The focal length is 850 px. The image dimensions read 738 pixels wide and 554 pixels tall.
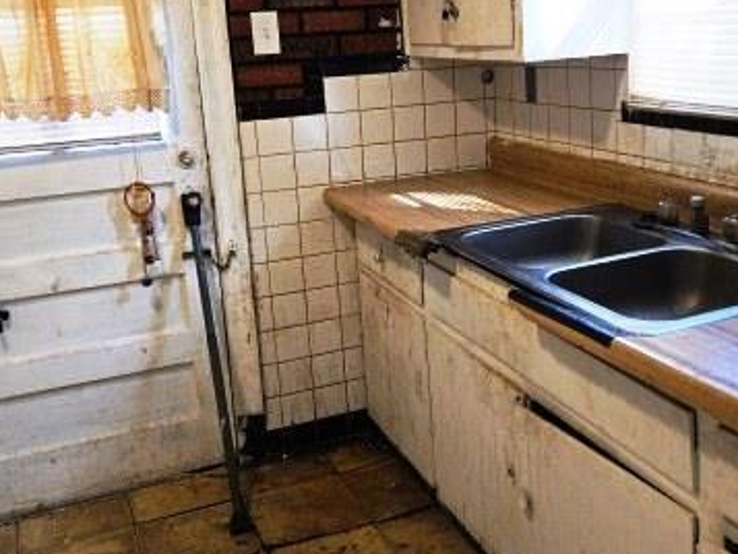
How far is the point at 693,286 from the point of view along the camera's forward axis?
6.05 ft

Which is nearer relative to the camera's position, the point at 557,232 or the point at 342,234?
the point at 557,232

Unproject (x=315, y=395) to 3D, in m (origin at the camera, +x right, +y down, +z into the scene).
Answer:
(-0.18, 0.40, 2.95)

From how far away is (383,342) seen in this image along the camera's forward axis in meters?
2.67

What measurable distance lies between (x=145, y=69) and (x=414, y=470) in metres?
1.48

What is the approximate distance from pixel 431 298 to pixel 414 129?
2.71 feet

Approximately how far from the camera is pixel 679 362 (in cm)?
125

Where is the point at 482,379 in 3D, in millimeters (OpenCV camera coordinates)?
(268, 238, 2002)

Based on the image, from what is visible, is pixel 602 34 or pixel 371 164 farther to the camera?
pixel 371 164

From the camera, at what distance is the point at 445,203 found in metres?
2.46

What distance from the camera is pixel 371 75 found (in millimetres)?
2752

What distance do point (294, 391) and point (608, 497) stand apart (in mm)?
1538

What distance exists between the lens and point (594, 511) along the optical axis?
1.59 m

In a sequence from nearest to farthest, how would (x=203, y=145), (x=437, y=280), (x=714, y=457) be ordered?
1. (x=714, y=457)
2. (x=437, y=280)
3. (x=203, y=145)

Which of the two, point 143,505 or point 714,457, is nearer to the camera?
point 714,457

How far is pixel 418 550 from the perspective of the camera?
236 centimetres

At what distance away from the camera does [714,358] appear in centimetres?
126

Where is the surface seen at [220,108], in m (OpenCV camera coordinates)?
(-0.45, -0.52, 2.57)

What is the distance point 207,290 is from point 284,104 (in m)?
0.63

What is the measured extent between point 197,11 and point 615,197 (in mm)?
1331

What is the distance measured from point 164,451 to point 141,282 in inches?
22.6

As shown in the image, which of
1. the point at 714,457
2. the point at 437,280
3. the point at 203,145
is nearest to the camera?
the point at 714,457

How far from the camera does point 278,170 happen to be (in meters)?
2.71
